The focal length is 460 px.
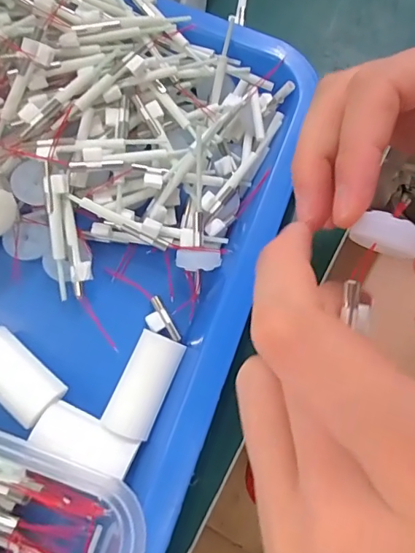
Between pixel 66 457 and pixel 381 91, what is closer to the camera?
pixel 381 91

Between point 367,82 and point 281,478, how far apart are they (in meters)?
0.106

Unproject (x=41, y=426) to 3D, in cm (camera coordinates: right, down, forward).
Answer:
(-6.2, 5.5, 20.5)

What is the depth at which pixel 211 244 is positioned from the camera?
224 millimetres

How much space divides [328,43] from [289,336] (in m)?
0.236

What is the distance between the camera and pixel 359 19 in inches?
10.39

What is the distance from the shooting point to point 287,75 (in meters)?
0.226

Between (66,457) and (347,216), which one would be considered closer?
(347,216)

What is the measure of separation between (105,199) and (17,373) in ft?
0.269

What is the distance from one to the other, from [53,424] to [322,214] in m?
0.138

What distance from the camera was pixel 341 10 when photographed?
26.7 centimetres

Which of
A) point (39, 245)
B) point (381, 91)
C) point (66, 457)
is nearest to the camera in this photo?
point (381, 91)

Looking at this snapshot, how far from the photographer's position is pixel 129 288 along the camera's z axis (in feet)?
0.755

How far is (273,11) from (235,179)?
0.437 ft

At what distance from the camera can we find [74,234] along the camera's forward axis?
0.726ft

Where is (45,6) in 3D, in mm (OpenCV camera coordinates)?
(-77, -131, 214)

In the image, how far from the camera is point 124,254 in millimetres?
233

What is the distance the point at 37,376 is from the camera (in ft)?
0.701

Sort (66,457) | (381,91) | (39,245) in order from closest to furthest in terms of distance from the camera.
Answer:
(381,91)
(66,457)
(39,245)

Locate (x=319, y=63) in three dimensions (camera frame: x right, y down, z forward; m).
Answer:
(0.070, -0.131, 0.257)

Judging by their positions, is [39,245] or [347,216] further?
[39,245]

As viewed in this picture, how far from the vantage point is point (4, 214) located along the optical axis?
0.208 metres

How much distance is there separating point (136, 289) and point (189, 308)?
2.6 cm
